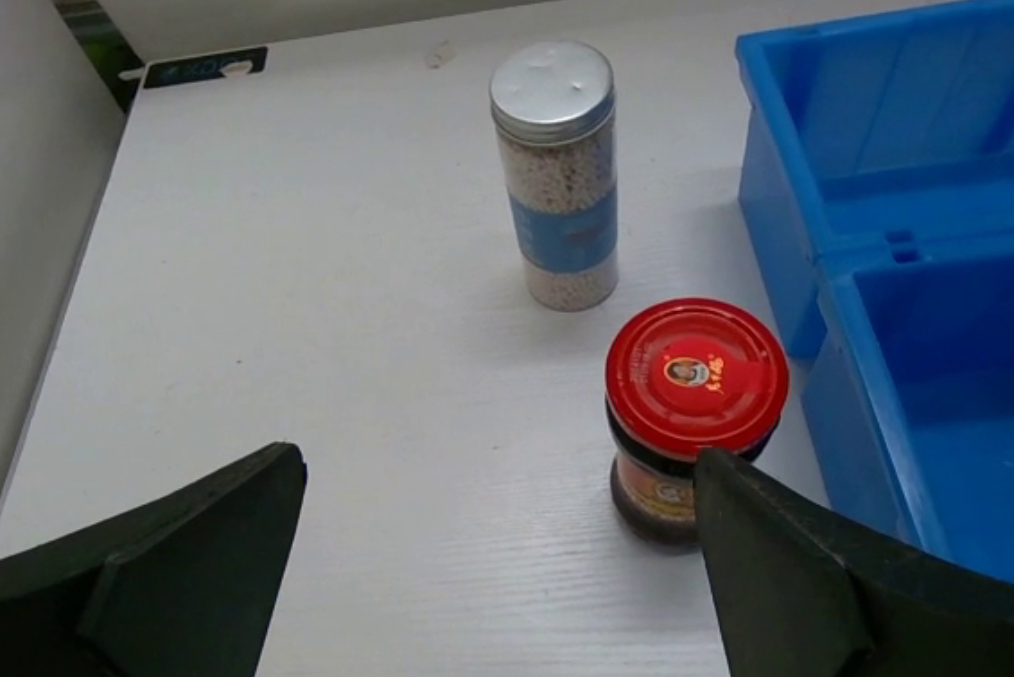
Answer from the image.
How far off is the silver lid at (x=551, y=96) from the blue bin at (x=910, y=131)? 0.250 m
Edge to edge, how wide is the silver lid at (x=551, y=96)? 0.055 m
